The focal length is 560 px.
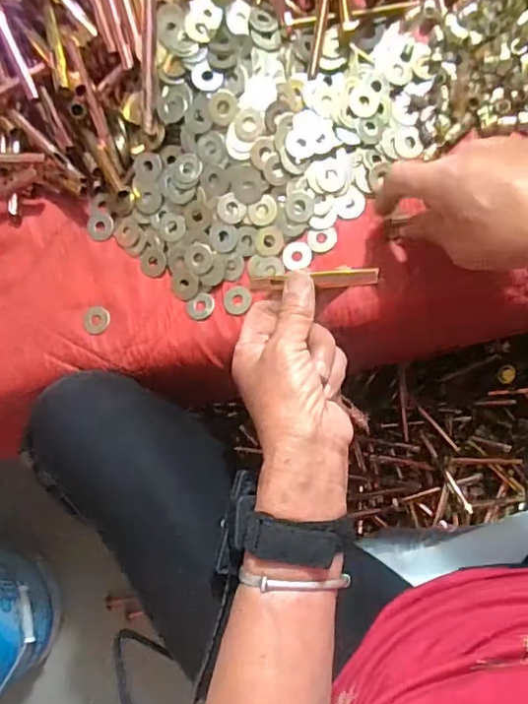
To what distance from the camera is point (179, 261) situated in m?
0.449

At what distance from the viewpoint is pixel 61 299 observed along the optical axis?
0.468 meters

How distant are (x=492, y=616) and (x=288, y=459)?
0.170 m

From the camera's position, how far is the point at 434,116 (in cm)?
43.4

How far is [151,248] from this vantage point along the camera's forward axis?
458 mm

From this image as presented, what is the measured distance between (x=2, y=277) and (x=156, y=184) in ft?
0.483

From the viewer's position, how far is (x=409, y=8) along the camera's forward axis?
0.456m

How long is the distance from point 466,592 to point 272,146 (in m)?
0.344

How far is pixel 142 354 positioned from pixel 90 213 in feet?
0.395

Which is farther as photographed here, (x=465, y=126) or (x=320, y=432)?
(x=465, y=126)

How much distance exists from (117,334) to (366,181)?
22.0 centimetres

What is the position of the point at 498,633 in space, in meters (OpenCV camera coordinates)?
(0.145, 0.174, 0.319)

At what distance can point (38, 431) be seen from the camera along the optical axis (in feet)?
1.355

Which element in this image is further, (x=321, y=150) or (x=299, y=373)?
(x=321, y=150)

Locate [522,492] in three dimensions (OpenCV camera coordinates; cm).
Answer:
(28.9, 15.8, 60.1)

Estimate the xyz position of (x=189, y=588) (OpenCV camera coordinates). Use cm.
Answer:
(-5.7, 18.0, 40.6)

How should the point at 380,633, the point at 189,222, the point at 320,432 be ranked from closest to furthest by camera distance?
1. the point at 320,432
2. the point at 380,633
3. the point at 189,222

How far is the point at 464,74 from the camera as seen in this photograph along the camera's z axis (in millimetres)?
431

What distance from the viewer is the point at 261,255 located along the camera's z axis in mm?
440

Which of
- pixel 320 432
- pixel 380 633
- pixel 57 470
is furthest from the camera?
pixel 57 470

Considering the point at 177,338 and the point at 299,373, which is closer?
the point at 299,373

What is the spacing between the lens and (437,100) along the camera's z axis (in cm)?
43.5

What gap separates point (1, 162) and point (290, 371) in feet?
1.000
